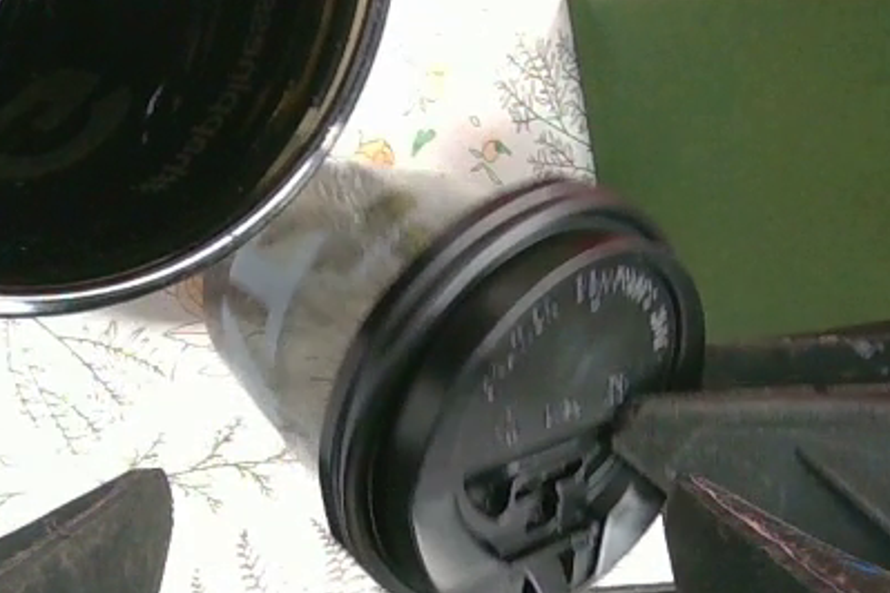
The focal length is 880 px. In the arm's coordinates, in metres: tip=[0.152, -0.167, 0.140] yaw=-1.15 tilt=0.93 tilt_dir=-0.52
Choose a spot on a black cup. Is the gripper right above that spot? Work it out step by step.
Black cup: at (34, 76)
Where the gripper would land: (418, 497)
Error right in the image ≈ -0.027 m
Error up in the image ≈ 0.067 m
Image right, in the arm's axes = (cos(yaw), sin(yaw)) = (cos(-1.15), sin(-1.15)) = (0.408, -0.913)
Image up, in the arm's axes = (-sin(yaw), cos(yaw)) = (0.913, 0.408)
Move = error right × image right + error up × image up = -0.027 × (0.408, -0.913) + 0.067 × (0.913, 0.408) = (0.050, 0.052) m
Goal = tip + move = (0.152, -0.167) + (0.050, 0.052) = (0.202, -0.115) m
Distance to move = √(0.050² + 0.052²) = 0.072 m
Lined up (within 0.02 m)? 0.072 ≥ 0.02, so no
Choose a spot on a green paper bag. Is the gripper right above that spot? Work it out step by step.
Green paper bag: at (868, 94)
Where the gripper would land: (418, 497)
Error right in the image ≈ 0.202 m
Error up in the image ≈ 0.057 m
Image right, in the arm's axes = (cos(yaw), sin(yaw)) = (cos(-1.15), sin(-1.15)) = (0.408, -0.913)
Image up, in the arm's axes = (-sin(yaw), cos(yaw)) = (0.913, 0.408)
Move = error right × image right + error up × image up = 0.202 × (0.408, -0.913) + 0.057 × (0.913, 0.408) = (0.134, -0.161) m
Goal = tip + move = (0.152, -0.167) + (0.134, -0.161) = (0.286, -0.328) m
Distance to move = √(0.134² + (-0.161)²) = 0.209 m
Lined up (within 0.02 m)? 0.209 ≥ 0.02, so no
